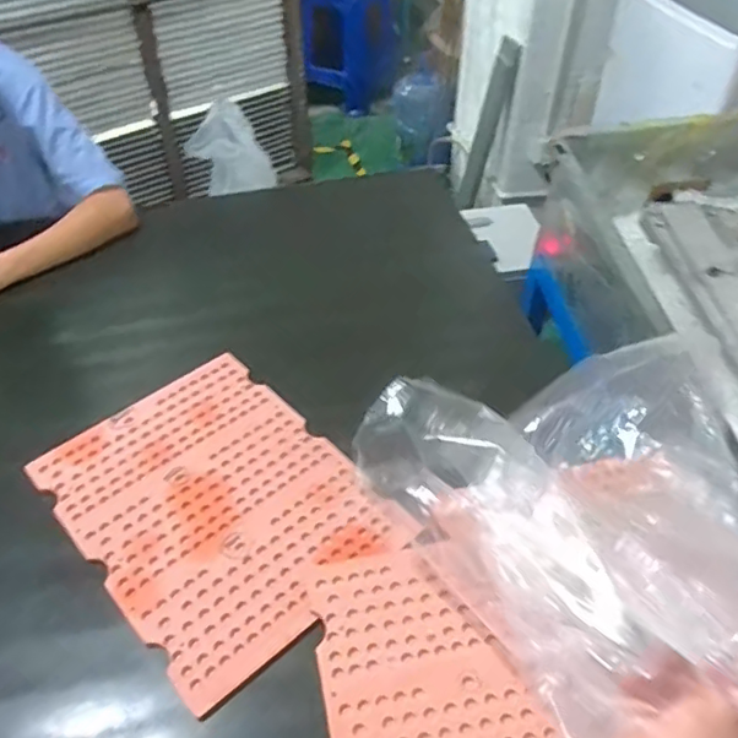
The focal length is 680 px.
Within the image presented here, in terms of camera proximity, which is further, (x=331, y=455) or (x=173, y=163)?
(x=173, y=163)

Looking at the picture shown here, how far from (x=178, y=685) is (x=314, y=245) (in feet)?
2.128

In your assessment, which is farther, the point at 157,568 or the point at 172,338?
the point at 172,338

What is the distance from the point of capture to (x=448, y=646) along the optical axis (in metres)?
0.633

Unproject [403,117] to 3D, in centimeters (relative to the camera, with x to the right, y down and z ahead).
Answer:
(12.5, -92.1, 251.1)

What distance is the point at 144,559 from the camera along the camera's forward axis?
701mm

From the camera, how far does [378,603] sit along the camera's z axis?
25.98 inches

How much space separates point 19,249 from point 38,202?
18.4 cm

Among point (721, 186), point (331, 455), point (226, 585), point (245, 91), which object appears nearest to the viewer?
point (226, 585)

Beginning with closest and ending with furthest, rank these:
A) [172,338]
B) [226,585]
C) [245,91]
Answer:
[226,585] < [172,338] < [245,91]

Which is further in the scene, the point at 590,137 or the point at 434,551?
the point at 590,137

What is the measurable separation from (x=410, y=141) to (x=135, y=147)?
1.020 metres

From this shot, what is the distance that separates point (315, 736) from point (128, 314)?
65.6 centimetres

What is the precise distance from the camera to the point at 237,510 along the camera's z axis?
2.436 feet

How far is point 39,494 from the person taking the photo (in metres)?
0.756

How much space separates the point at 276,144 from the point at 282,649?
2087 millimetres

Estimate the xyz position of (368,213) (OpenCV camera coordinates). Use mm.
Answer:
(-2, -246, 1086)

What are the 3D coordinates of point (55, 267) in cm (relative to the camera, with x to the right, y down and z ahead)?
(-48.7, -15.7, 104.4)

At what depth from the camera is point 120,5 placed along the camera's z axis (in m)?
1.793

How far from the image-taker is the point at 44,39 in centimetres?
174.3

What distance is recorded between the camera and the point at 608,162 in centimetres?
116.3

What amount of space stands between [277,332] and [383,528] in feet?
1.216

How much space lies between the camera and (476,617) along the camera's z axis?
2.123ft
